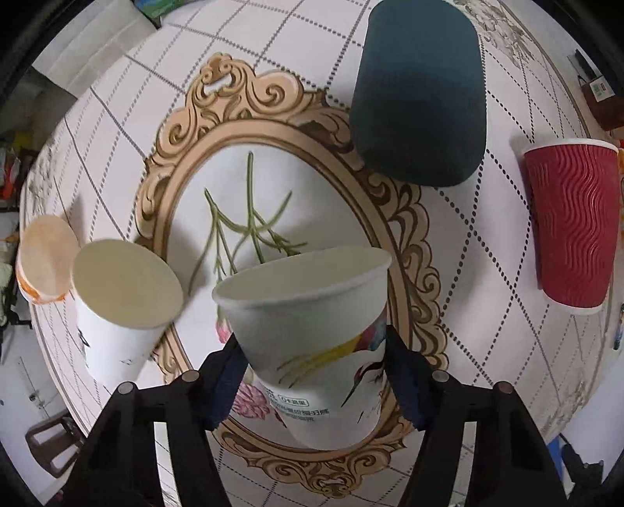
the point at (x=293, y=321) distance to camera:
3 inches
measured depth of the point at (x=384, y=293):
3 inches
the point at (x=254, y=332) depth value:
3 inches
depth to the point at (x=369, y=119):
3 inches
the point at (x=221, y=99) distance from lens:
5 inches
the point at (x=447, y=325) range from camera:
5 inches
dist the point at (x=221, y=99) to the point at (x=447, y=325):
8 inches
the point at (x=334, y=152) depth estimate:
5 inches
